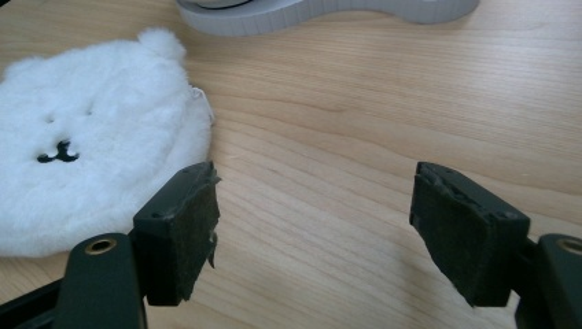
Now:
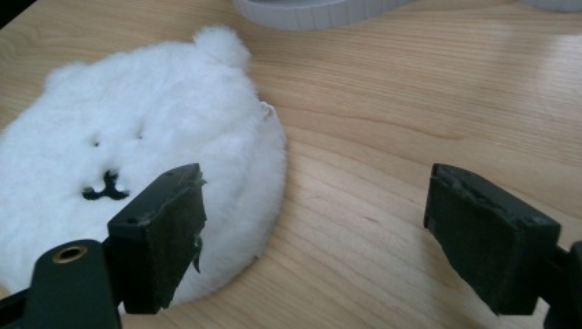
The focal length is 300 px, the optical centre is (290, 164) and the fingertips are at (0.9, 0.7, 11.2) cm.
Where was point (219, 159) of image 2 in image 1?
[152, 124]
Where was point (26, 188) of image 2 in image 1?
out of view
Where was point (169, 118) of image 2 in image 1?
[114, 97]
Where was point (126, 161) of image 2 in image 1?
[77, 131]
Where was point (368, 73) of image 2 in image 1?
[283, 67]
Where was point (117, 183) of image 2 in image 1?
[68, 149]
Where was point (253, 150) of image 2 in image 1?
[181, 118]
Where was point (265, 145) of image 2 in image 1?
[192, 117]
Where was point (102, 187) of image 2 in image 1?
[55, 153]
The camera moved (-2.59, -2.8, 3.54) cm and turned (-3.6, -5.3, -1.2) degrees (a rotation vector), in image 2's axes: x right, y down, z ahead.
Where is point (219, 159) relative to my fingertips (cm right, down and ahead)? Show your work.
Match in image 1: (152, 124)
Lens distortion: small
Without the rotation = (152, 124) rotated by (3.6, 5.3, 1.2) degrees = (184, 104)
Parallax in y = 104 - 159 = -55 px
Pixels from centre = 104 - 164 = -60 px
Depth = (focal length · move down - pixels from centre · move ahead) / parallax = (300 · (-2.8) - (-60) · 3.54) / (-55) = (-840 - (-212.4)) / (-55) = -627.6 / (-55) = 11.4 cm
Right of the camera = (x - centre x) · depth / focal length = (219 - 290) · 11.4 / 300 = -2.7 cm
Down from the camera = (y - centre y) · depth / focal length = (159 - 164) · 11.4 / 300 = -0.2 cm
Offset = (right, down, depth) - fingertips = (-2.7, -0.2, 11.4) - (0.9, 0.7, 11.2) = (-3.6, -0.9, 0.2) cm
Would closing now pinch that exact spot? maybe
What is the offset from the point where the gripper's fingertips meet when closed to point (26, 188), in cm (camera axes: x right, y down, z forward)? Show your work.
Match in image 1: out of view, so can't triangulate
Depth by eye ≈ 12.6 cm
Right of the camera = (x - centre x) · depth / focal length = (26 - 290) · 12.6 / 300 = -11.1 cm
Down from the camera = (y - centre y) · depth / focal length = (188 - 164) · 12.6 / 300 = 1.0 cm
Offset = (right, down, depth) - fingertips = (-11.1, 1.0, 12.6) - (0.9, 0.7, 11.2) = (-12.0, 0.3, 1.4) cm
Would closing now pinch that exact spot? no
